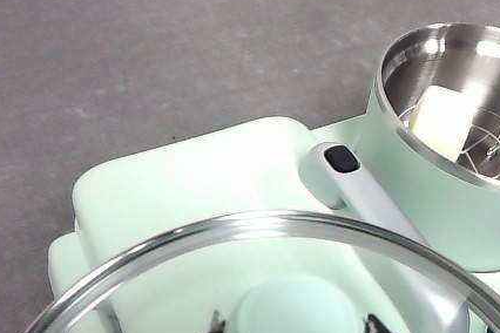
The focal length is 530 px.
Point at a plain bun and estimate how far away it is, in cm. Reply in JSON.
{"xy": [440, 121], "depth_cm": 35.0}
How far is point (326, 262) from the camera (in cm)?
30.8
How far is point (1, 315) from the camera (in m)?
0.357
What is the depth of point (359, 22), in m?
0.621
